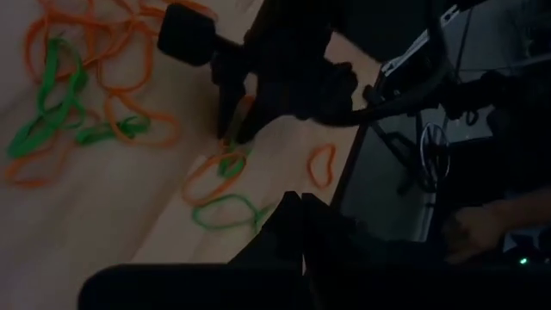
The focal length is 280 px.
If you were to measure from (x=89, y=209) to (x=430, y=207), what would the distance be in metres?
2.414

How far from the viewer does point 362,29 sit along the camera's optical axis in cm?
15.5

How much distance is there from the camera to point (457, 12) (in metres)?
0.468

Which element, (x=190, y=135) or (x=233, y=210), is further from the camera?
(x=233, y=210)

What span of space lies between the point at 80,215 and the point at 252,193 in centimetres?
16.3

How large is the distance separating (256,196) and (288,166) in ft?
0.199

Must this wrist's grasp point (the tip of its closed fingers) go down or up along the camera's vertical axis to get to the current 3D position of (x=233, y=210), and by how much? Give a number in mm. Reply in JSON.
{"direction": "down", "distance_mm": 38}

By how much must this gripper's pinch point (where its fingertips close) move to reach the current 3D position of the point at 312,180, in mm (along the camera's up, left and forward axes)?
(-12, -38, 269)

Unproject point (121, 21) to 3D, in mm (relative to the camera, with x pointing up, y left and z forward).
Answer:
(124, 141, 250)

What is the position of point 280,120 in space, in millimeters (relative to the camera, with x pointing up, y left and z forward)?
(46, -3, 353)

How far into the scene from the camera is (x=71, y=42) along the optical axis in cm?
22.6

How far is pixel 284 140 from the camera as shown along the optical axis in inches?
13.93

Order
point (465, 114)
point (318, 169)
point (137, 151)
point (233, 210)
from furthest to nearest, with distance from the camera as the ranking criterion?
point (465, 114)
point (318, 169)
point (233, 210)
point (137, 151)

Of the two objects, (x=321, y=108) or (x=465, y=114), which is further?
(x=465, y=114)

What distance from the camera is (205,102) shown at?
293 mm

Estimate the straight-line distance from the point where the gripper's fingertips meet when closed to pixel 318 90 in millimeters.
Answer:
115

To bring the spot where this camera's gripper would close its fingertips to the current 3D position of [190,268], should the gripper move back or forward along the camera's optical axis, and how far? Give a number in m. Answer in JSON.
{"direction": "back", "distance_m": 0.075}

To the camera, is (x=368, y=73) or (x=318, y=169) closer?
(x=318, y=169)

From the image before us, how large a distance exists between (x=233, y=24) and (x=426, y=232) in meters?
2.281

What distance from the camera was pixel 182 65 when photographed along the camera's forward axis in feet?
0.925

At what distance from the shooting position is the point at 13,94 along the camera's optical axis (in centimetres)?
20.2

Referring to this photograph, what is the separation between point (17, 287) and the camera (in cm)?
19.5

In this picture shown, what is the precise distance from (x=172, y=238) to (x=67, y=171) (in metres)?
0.103

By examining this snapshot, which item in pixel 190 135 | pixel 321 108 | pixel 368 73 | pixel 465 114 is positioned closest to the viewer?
pixel 321 108

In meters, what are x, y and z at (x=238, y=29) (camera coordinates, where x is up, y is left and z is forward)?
(0.150, 0.045, 0.327)

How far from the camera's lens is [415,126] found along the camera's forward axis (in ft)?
6.937

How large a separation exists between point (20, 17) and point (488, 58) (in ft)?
12.594
